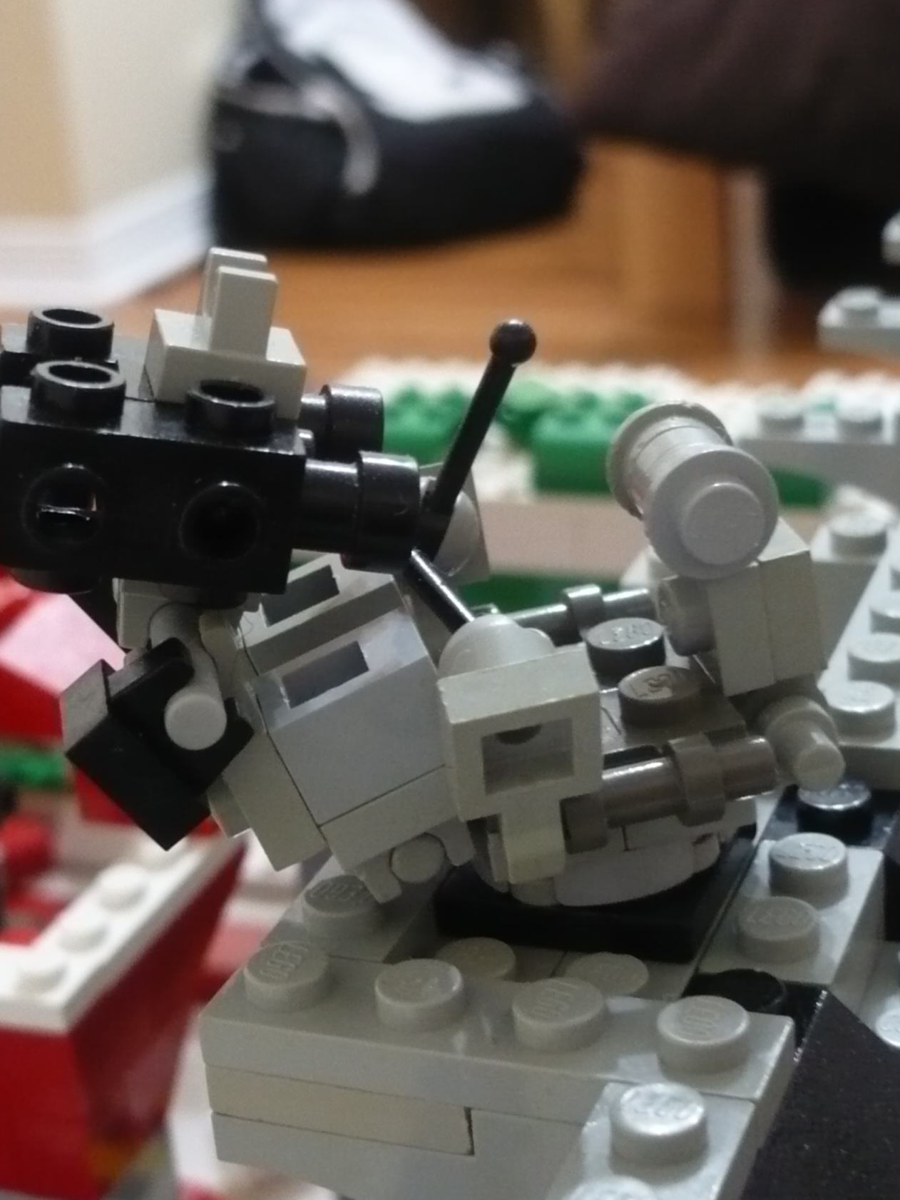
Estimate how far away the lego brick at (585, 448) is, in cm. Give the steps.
Opposite edges: (537, 489), (645, 399)
True size ≈ 2.4 cm
Size in the image = √((645 − 537)² + (489 − 399)²) = 141 px
Focal length ≈ 2210 px
Distance from the camera = focal length × true size / size in the image = 2210 × 2.4 / 141 = 37.6 cm
